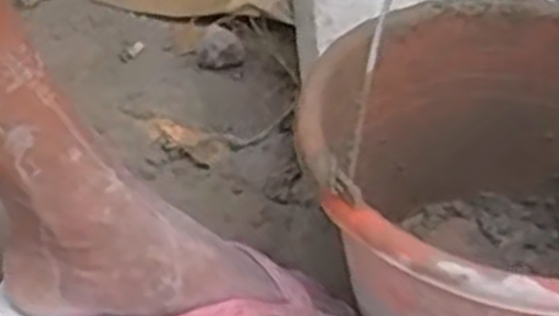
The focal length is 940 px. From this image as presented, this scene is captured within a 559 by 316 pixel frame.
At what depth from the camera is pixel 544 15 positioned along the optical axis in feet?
2.010

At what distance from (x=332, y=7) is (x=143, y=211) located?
271 millimetres

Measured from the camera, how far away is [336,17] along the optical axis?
0.734 m

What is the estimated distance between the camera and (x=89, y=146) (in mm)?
529

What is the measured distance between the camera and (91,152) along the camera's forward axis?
528 mm

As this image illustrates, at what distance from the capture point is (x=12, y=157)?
0.505 m

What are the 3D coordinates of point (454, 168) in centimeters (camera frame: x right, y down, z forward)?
(12.0, 0.6, 68.0)

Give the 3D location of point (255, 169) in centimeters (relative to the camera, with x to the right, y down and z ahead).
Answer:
(-2.0, 0.9, 76.4)

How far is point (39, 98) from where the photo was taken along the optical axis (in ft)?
1.623

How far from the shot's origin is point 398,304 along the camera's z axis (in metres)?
0.541

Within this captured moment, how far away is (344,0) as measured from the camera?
0.748 metres

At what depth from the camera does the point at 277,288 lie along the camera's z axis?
577 mm

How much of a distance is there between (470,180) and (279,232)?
138 millimetres

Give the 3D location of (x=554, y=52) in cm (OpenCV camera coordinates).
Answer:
(17.1, -6.8, 61.8)
